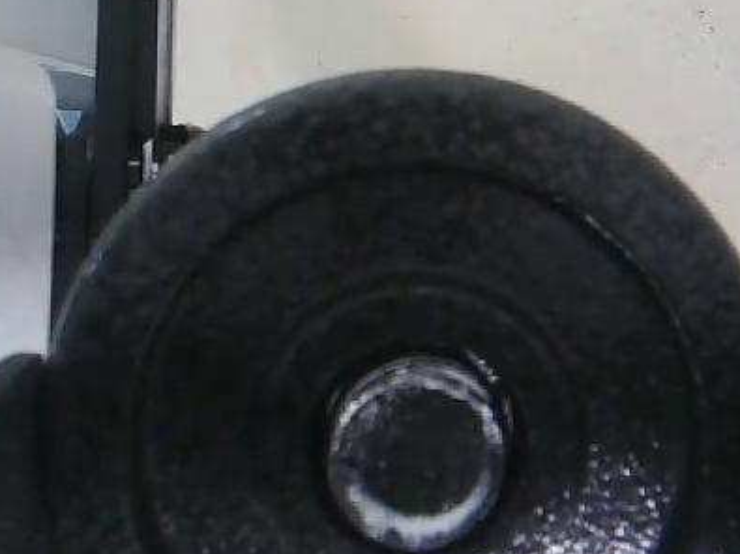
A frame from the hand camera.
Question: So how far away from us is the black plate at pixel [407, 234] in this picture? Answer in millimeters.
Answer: 92 millimeters

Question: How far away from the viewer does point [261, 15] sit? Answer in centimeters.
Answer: 56.4 centimeters

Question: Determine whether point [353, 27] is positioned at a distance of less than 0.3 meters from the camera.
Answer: No

